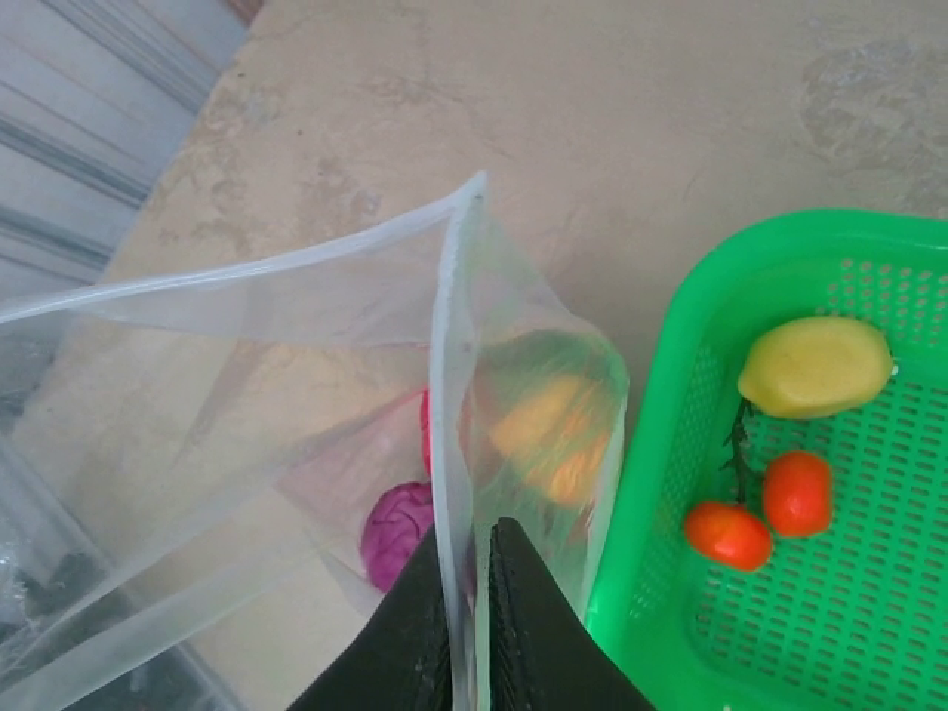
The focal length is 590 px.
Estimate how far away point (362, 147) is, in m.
0.46
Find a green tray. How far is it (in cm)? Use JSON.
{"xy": [840, 622], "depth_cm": 29.8}
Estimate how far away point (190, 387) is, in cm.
47.0
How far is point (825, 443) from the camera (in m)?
0.32
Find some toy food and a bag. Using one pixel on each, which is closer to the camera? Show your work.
Toy food: at (818, 366), depth ~ 28.5 cm
Bag: at (212, 436), depth ~ 45.2 cm
Compare the depths: 28.5 < 45.2
Closer: toy food
